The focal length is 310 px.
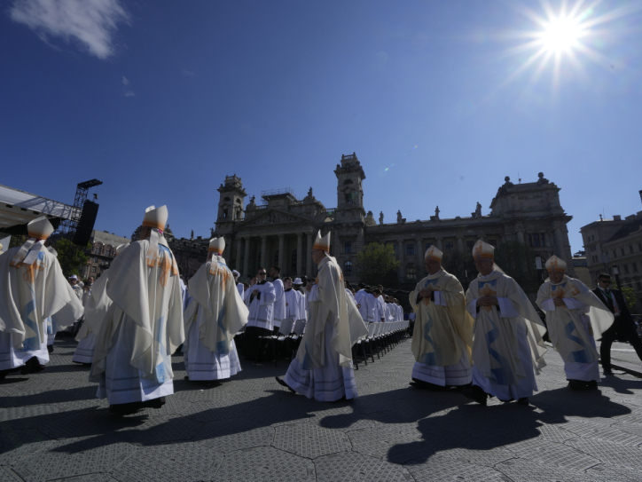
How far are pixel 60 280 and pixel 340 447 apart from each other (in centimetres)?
508

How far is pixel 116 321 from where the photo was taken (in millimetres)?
3045

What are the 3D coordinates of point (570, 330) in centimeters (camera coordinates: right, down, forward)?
(410, 147, 509)

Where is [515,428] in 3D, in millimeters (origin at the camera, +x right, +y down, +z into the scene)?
(1862, 1791, 2963)

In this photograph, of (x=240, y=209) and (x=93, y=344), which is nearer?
(x=93, y=344)

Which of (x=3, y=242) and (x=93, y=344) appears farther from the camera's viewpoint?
(x=3, y=242)

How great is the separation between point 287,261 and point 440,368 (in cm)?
4633

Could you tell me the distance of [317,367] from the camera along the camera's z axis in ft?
12.7

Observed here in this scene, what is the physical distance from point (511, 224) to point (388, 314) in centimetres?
3852

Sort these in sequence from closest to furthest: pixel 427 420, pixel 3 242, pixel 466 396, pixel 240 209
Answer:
pixel 427 420 < pixel 466 396 < pixel 3 242 < pixel 240 209

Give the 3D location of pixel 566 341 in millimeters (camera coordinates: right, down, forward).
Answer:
(4033, 1650, 5101)

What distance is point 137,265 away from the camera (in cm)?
305

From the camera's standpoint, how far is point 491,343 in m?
3.99

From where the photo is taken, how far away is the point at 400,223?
49.3 meters

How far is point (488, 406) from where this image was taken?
12.4ft

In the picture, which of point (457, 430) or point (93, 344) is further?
point (93, 344)

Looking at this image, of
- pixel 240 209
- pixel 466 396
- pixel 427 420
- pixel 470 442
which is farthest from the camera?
pixel 240 209

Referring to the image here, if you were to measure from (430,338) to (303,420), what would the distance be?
8.24 feet

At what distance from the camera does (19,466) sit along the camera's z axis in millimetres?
1929

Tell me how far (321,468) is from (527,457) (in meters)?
1.55

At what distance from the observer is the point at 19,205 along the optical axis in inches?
412

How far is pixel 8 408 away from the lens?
3070 millimetres

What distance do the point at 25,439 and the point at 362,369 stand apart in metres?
5.10
